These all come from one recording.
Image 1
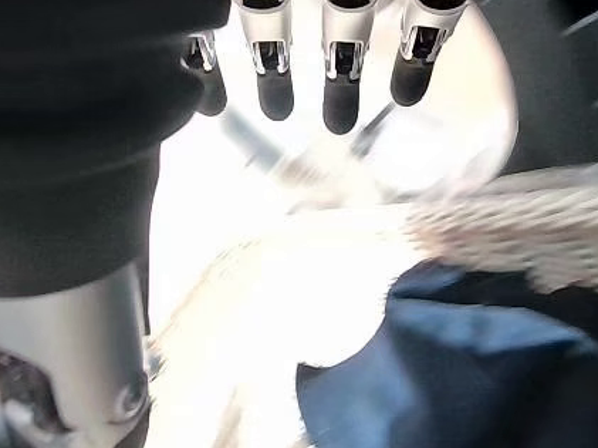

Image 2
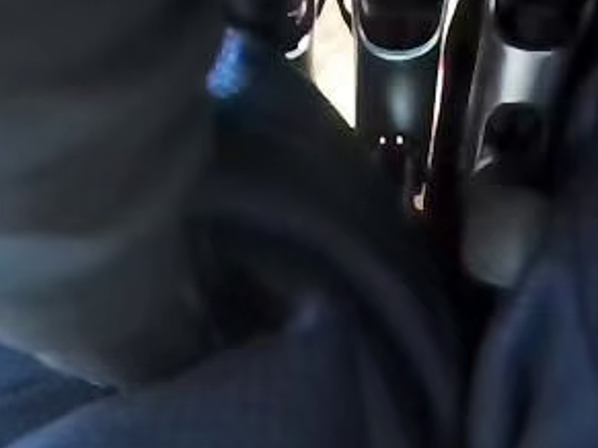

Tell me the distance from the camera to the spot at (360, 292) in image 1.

The camera is 12.8 in from the spot at (360, 292) in image 1.

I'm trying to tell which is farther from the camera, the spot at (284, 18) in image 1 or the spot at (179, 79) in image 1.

I think the spot at (284, 18) in image 1.

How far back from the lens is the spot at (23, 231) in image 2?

I'd estimate 2.9 in.

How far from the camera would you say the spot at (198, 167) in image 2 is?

Its depth is about 3.2 in.

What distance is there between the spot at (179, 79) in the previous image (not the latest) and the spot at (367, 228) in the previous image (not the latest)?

10.4 in or so.

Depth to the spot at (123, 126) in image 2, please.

That's 2.8 in.

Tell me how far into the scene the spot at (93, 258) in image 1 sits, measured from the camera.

2.7 in, roughly.

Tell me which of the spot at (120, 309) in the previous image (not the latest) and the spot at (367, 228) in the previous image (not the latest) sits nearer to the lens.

It's the spot at (120, 309) in the previous image (not the latest).

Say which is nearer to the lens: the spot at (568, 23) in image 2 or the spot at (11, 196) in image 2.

The closer one is the spot at (11, 196) in image 2.

